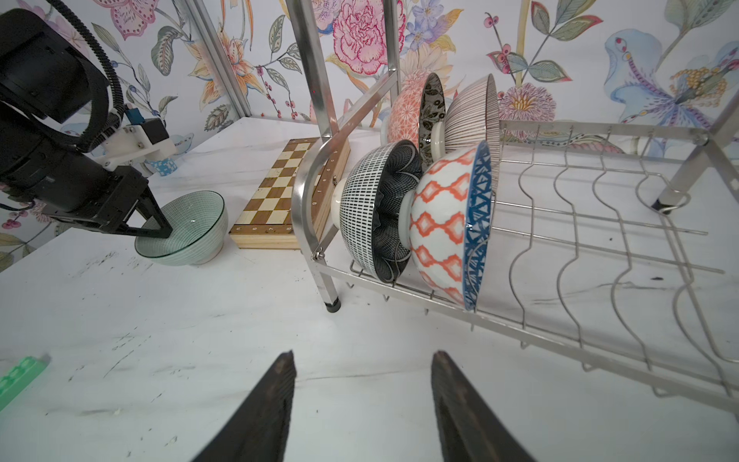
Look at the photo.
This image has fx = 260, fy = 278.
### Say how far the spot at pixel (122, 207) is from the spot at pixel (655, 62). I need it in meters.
Around 0.672 meters, point to point.

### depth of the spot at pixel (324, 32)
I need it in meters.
Approximately 0.532 meters.

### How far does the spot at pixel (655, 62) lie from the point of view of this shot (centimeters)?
Estimated at 33.6 centimeters.

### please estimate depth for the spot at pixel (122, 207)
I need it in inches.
Looks like 11.1 inches.

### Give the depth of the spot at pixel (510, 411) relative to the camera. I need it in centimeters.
Close to 19.7 centimeters.

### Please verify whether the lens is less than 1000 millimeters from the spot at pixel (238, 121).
Yep

